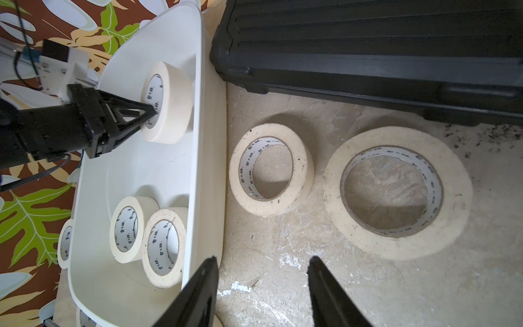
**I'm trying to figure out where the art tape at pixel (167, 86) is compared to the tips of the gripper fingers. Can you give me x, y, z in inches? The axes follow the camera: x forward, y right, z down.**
(6.9, -5.4, -6.1)

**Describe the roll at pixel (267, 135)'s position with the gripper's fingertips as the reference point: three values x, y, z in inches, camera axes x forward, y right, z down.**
(6.0, 0.4, -3.3)

